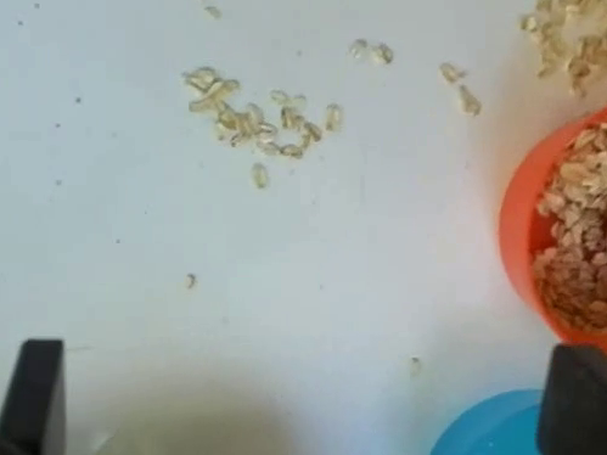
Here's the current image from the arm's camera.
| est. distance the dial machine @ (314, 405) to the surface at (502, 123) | 0.155 metres. |
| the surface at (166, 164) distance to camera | 0.394 metres. |
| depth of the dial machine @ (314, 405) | 0.424 metres. |
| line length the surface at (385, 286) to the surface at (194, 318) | 0.090 metres. |
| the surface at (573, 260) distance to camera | 0.442 metres. |
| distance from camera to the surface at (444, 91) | 0.423 metres. |
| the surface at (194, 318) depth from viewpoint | 0.405 metres. |
